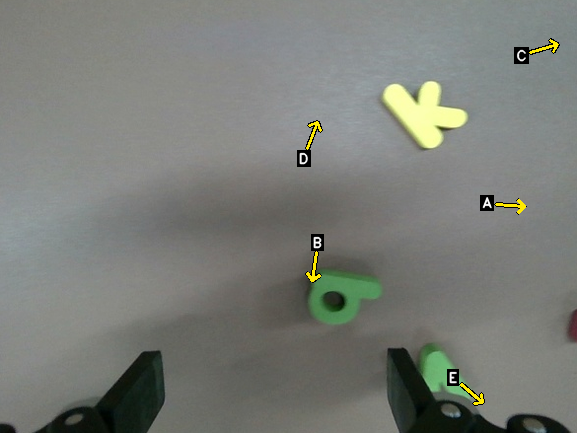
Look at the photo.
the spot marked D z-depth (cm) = 17.3
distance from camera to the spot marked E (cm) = 18.8
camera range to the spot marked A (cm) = 17.2
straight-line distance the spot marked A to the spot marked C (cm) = 7.1
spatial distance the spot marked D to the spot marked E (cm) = 16.2
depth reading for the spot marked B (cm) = 18.4
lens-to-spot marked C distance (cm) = 16.0
